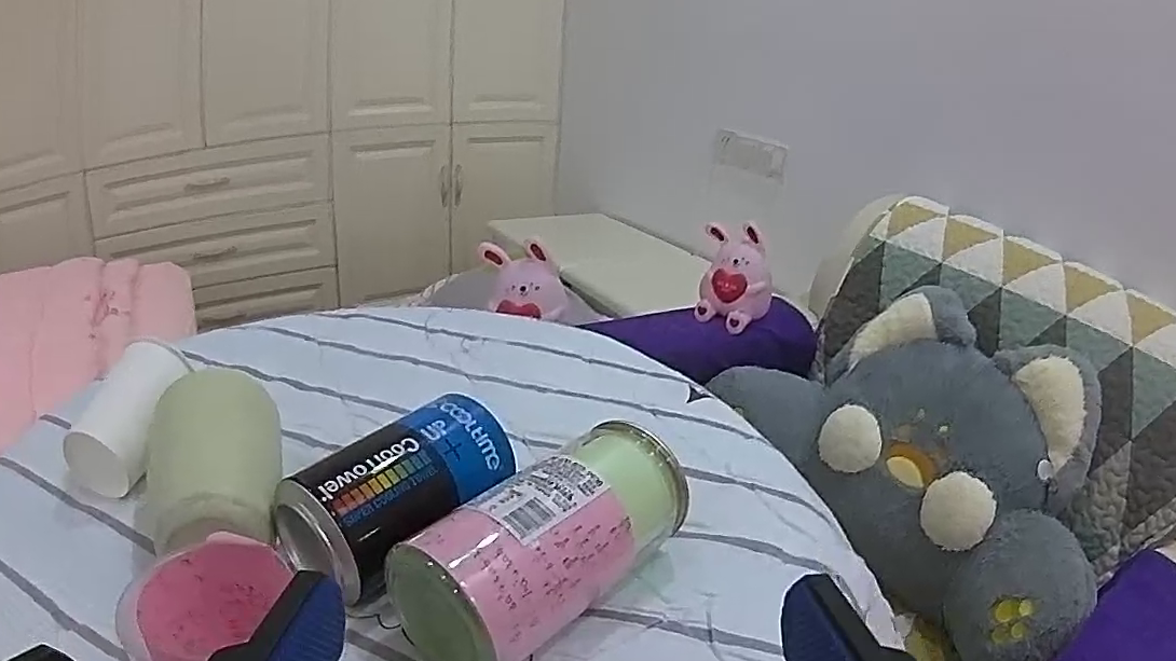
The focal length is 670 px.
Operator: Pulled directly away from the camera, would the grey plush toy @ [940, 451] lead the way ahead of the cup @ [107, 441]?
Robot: yes
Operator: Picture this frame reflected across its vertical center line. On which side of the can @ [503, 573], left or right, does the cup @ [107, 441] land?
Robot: right
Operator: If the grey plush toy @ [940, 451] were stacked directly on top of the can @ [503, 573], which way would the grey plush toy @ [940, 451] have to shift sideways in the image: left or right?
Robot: left
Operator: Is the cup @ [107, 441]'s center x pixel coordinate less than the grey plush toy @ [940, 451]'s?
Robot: yes
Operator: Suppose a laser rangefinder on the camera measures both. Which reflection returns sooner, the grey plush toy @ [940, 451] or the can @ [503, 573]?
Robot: the can
